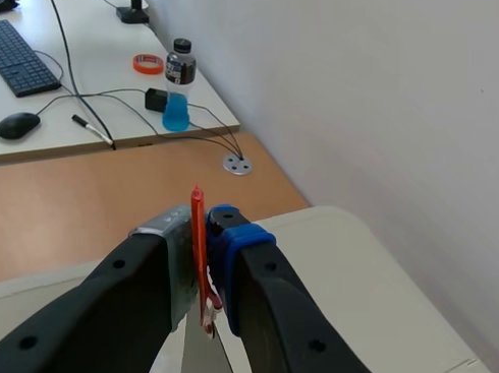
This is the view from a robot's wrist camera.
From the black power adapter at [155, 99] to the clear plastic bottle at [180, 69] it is 164mm.
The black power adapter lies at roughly 1016mm from the camera.
